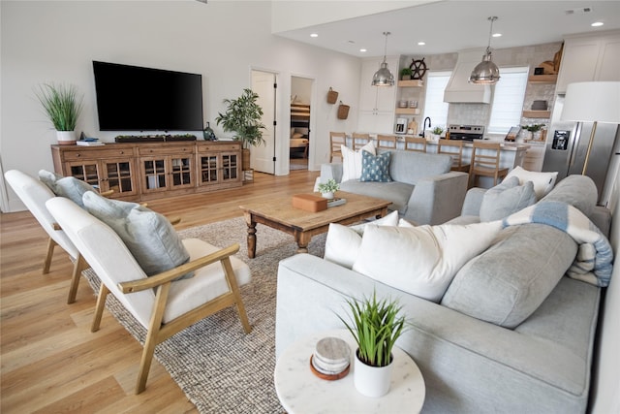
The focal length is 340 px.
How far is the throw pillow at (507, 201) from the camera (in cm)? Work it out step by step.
Edges: (479, 211), (533, 184)
Actual span ≈ 39.9 cm
Span in the image = √((533 - 479)² + (211 - 184)²) = 60 px
Depth = focal length × actual span / span in the image = 340 × 39.9 / 60 = 226.1 cm
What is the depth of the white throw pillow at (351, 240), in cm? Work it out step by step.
Edges: (325, 240), (398, 225)
Actual span ≈ 30.4 cm
Span in the image = √((398 - 325)² + (240 - 225)²) = 75 px
Depth = focal length × actual span / span in the image = 340 × 30.4 / 75 = 137.8 cm
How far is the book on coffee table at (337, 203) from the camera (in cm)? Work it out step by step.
Edges: (327, 204), (346, 201)
Actual span ≈ 17.3 cm
Span in the image = √((346 - 327)² + (204 - 201)²) = 19 px
Depth = focal length × actual span / span in the image = 340 × 17.3 / 19 = 309.6 cm
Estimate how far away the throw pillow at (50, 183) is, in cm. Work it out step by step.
Edges: (38, 172), (57, 190)
Actual span ≈ 17.1 cm
Span in the image = √((57 - 38)² + (190 - 172)²) = 26 px
Depth = focal length × actual span / span in the image = 340 × 17.1 / 26 = 223.6 cm
